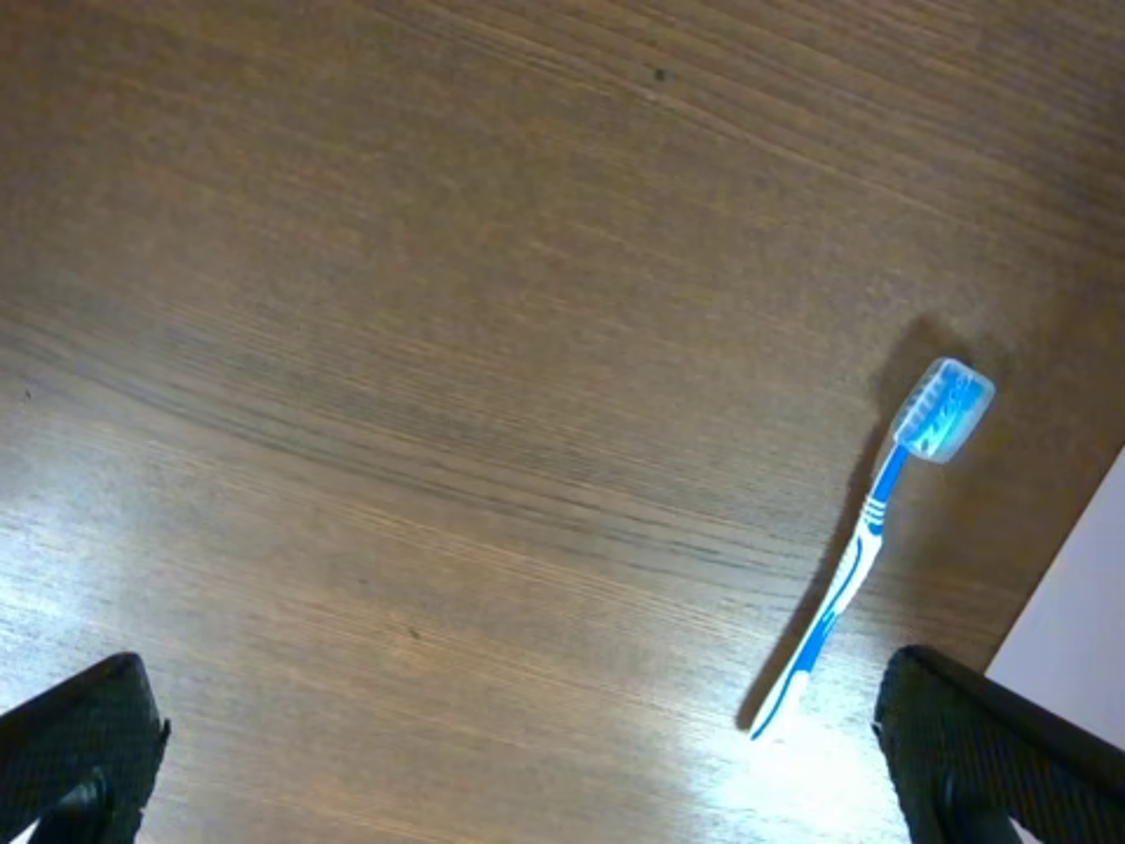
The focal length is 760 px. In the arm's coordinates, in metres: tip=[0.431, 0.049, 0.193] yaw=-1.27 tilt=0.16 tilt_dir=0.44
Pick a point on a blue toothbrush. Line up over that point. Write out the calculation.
Blue toothbrush: pixel (950, 399)
Spot straight below the gripper: (537, 355)
Gap right in the picture ≈ 0.150 m
Gap up in the picture ≈ -0.011 m
Picture right, in the arm's axes = (cos(yaw), sin(yaw)) = (cos(-1.27), sin(-1.27)) = (0.296, -0.955)
Picture up, in the arm's axes = (-sin(yaw), cos(yaw)) = (0.955, 0.296)
Move = gap right × picture right + gap up × picture up = 0.150 × (0.296, -0.955) + (-0.011) × (0.955, 0.296) = (0.034, -0.147) m
Target = tip + move = (0.431, 0.049) + (0.034, -0.147) = (0.465, -0.098) m
Distance to move = √(0.034² + (-0.147)²) = 0.151 m
Lined up already (within 0.02 m)? 0.151 ≥ 0.02, so no
